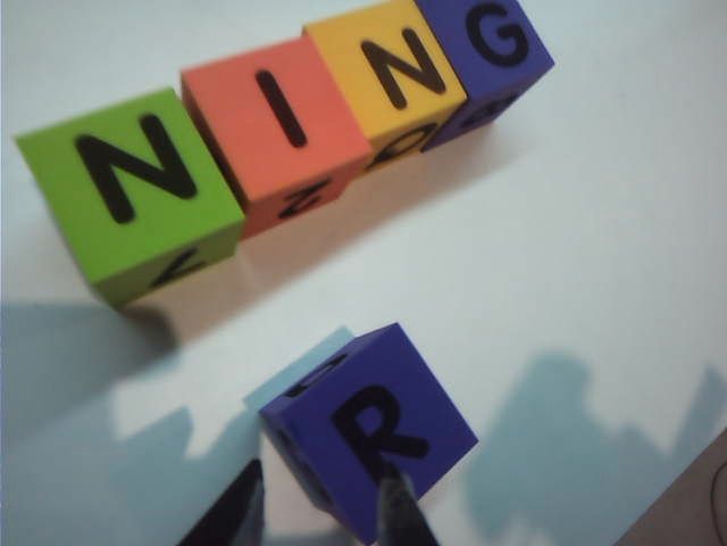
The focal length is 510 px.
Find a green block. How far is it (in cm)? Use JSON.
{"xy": [144, 207], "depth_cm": 16.1}
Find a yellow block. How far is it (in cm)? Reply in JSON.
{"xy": [384, 57], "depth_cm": 20.3}
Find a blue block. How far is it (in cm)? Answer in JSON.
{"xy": [372, 406], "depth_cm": 17.0}
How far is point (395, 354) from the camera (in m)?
0.18
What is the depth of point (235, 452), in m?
0.20
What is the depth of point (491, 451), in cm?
23.5
